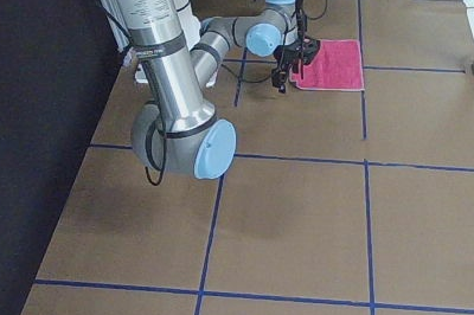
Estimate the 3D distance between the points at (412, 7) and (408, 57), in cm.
28.0
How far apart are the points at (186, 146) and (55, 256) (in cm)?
53.3
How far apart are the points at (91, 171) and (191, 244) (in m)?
0.378
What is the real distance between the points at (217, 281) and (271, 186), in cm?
29.5
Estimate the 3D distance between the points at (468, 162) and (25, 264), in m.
1.239
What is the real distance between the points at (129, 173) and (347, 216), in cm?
61.0
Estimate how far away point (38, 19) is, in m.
1.102
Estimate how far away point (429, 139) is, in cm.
129.2
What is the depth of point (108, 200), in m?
1.166
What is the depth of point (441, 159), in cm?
125.2
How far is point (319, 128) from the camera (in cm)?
131.1
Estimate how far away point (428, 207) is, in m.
1.157
